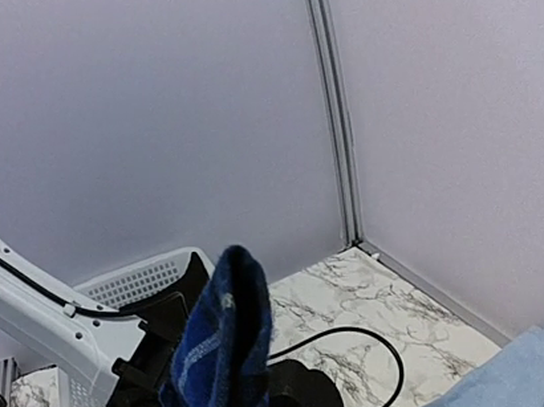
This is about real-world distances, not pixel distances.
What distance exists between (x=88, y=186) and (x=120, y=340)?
45.1 cm

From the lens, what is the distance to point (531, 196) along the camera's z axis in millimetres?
510

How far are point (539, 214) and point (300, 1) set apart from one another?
54.0 cm

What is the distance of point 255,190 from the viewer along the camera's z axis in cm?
85.4

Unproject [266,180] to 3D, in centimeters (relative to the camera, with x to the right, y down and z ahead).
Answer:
(-1.1, -4.2, 85.7)

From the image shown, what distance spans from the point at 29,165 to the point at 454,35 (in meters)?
0.657

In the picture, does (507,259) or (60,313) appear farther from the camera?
(507,259)

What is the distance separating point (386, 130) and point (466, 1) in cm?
29.4

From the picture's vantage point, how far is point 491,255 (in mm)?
605

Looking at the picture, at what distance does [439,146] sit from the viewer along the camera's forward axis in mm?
646

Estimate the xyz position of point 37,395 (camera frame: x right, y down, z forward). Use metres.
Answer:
(-0.377, 0.320, 0.636)

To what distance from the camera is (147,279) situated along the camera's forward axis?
77.8 cm

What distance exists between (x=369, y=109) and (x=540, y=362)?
0.499 m

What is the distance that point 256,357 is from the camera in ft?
0.305

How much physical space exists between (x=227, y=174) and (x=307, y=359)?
0.357m

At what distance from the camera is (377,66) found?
719 mm

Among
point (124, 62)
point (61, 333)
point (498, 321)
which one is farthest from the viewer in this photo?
point (124, 62)

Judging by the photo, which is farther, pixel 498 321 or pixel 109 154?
pixel 109 154

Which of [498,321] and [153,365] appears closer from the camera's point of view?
[153,365]

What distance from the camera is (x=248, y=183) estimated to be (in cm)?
84.4

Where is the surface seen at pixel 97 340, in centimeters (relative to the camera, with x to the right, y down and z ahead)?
(-13.0, 10.4, 31.7)

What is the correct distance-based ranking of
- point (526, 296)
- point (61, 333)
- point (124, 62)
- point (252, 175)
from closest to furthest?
point (61, 333), point (526, 296), point (124, 62), point (252, 175)

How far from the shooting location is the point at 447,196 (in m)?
0.665
